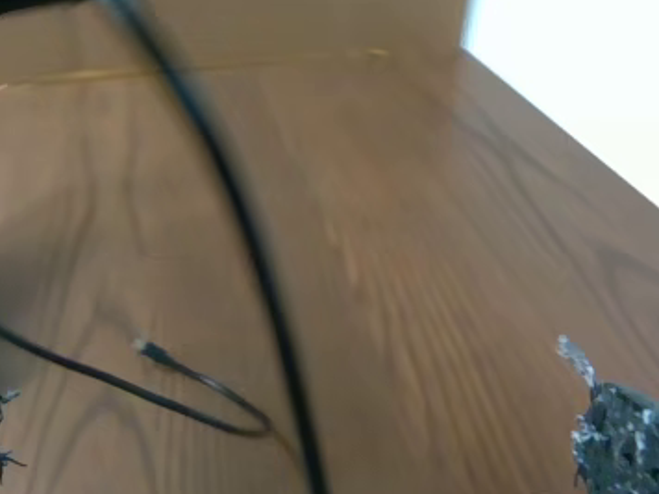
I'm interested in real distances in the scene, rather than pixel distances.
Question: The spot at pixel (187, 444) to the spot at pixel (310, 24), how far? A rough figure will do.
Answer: 69 centimetres

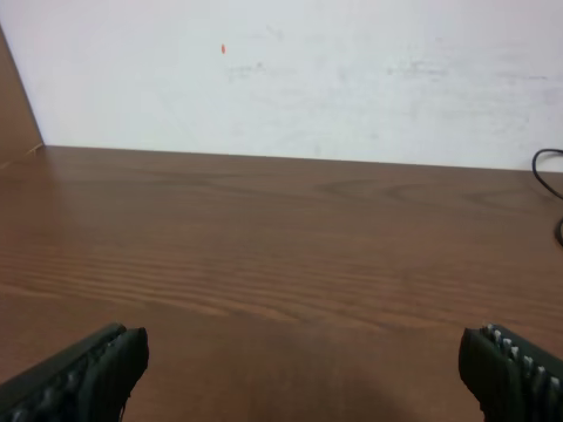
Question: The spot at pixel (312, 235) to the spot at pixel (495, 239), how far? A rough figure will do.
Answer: 21 centimetres

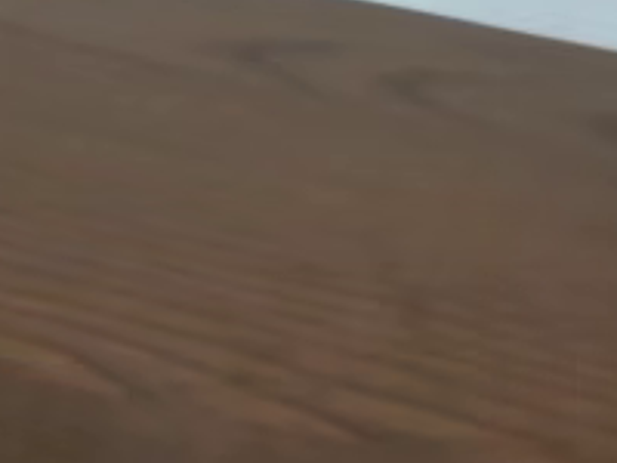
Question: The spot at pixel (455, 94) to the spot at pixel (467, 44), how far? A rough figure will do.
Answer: 7 centimetres

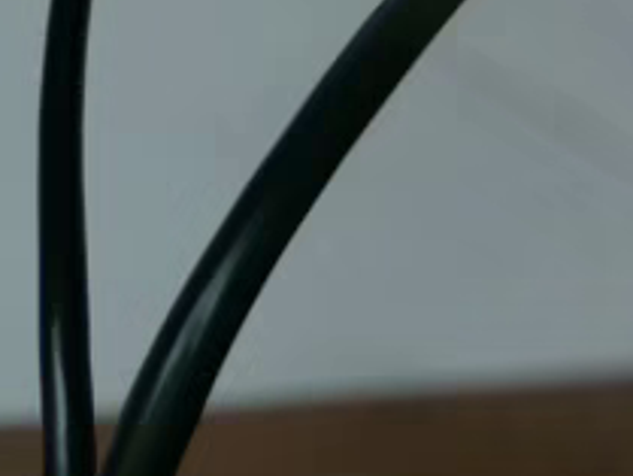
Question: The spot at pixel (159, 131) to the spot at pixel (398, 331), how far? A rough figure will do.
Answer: 15 centimetres

